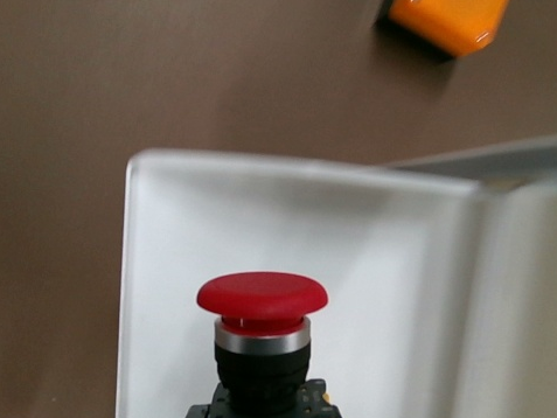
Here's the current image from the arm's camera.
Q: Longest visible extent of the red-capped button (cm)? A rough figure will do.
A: 4 centimeters
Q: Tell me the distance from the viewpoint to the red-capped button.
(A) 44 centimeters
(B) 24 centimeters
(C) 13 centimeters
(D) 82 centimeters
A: C
